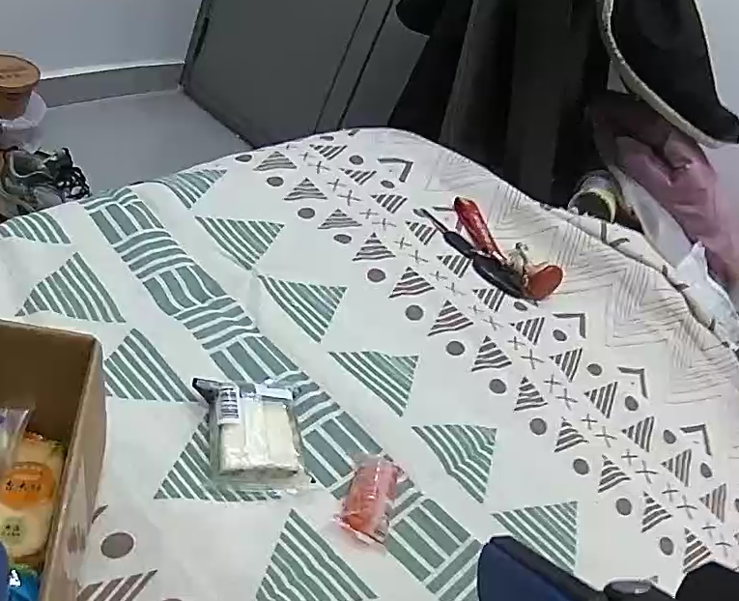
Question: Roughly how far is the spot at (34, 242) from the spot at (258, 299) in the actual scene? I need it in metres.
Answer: 0.172 metres.

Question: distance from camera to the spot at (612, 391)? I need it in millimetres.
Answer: 619 millimetres.

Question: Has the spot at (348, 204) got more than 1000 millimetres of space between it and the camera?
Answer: No.

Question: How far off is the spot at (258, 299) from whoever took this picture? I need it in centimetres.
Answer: 53.1 centimetres.

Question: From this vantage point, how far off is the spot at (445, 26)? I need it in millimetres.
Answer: 965 millimetres.

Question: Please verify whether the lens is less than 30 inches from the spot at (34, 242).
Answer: Yes.

